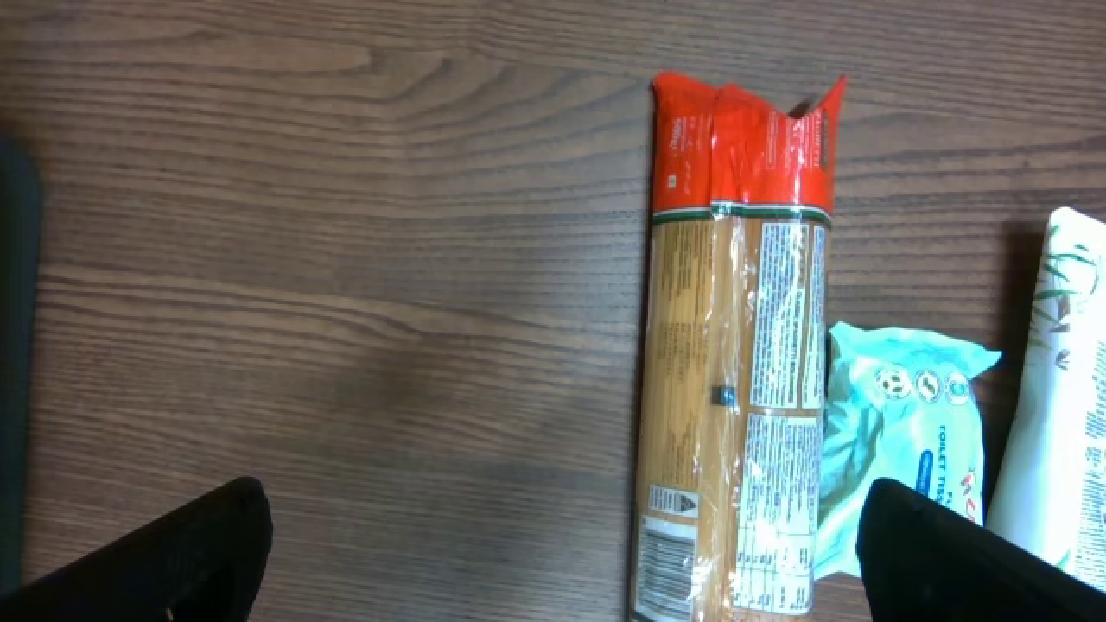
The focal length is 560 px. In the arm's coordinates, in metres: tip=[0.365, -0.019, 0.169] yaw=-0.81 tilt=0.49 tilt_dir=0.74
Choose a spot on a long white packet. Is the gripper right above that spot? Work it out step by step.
Long white packet: at (1046, 515)
Spot straight below the gripper: (547, 395)
Error right in the image: about 0.207 m
Error up in the image: about -0.045 m
Image right, in the arm's axes = (cos(yaw), sin(yaw)) = (cos(-0.81), sin(-0.81)) = (0.689, -0.724)
Image up, in the arm's axes = (-sin(yaw), cos(yaw)) = (0.724, 0.689)
Move = error right * image right + error up * image up = 0.207 * (0.689, -0.724) + (-0.045) * (0.724, 0.689) = (0.110, -0.181) m
Target = tip + move = (0.365, -0.019) + (0.110, -0.181) = (0.475, -0.200) m
Distance to move = sqrt(0.110^2 + (-0.181)^2) = 0.212 m
Lined up (within 0.02 m)? 0.212 >= 0.02, so no
